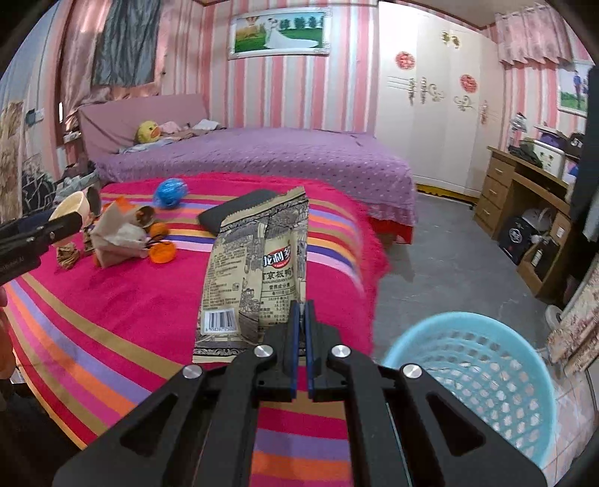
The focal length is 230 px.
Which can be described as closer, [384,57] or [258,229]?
[258,229]

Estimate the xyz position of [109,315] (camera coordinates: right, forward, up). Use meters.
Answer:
(-0.219, 0.187, -0.080)

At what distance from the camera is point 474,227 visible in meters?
1.624

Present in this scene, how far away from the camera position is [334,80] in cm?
230.1

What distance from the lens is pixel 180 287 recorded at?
24.0 centimetres

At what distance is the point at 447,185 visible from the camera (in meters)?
2.156

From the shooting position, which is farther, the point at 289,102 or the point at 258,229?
the point at 289,102

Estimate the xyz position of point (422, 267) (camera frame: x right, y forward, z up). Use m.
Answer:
(0.664, 1.131, -0.116)

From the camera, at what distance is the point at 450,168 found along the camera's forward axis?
2.057 metres

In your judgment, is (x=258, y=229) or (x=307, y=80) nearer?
(x=258, y=229)

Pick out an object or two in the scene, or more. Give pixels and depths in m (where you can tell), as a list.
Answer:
- blue basket (483, 371)
- snack wrapper (255, 270): 0.157 m

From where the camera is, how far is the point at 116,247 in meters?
0.241

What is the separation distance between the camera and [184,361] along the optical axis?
16.4 cm

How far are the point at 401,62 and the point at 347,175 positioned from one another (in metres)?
1.808

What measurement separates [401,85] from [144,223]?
2.446 meters

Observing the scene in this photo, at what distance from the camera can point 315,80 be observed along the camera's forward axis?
234.1 cm

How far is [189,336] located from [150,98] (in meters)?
2.646

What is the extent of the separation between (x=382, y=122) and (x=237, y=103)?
191.7 cm
